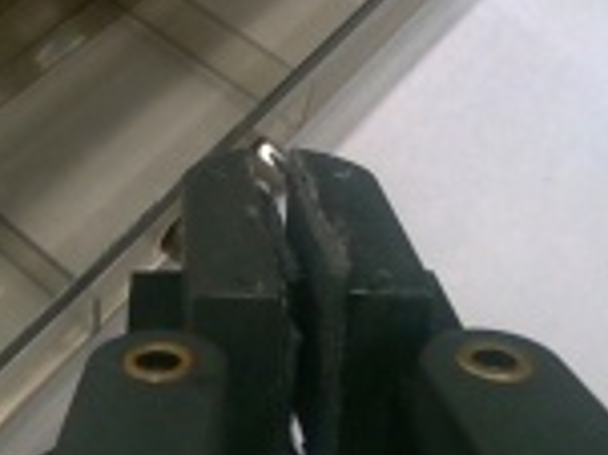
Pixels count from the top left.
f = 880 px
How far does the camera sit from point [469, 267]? Close to 20.7 centimeters.
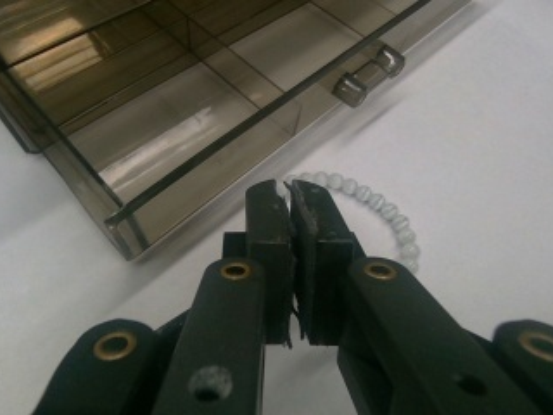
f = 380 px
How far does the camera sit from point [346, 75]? Close to 14.5 centimeters.
